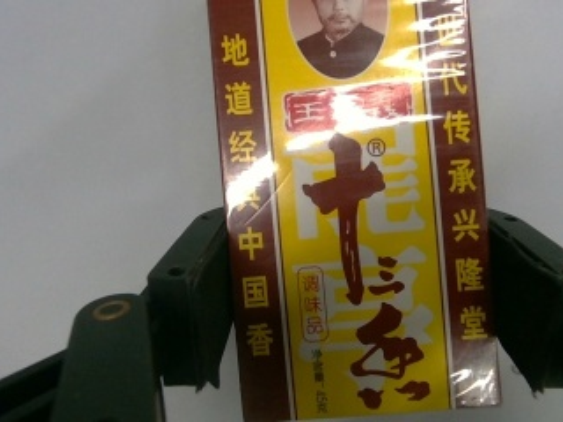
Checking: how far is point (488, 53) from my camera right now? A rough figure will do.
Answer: 10 centimeters
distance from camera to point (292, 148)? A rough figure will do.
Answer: 8 centimeters
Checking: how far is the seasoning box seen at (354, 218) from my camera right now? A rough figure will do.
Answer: 8 centimeters
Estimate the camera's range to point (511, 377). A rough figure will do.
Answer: 10 centimeters
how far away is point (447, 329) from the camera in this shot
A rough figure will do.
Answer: 7 centimeters
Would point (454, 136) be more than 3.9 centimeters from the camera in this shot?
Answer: yes
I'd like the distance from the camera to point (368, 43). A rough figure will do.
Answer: 8 centimeters
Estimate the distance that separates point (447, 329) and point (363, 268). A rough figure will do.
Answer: 2 centimeters
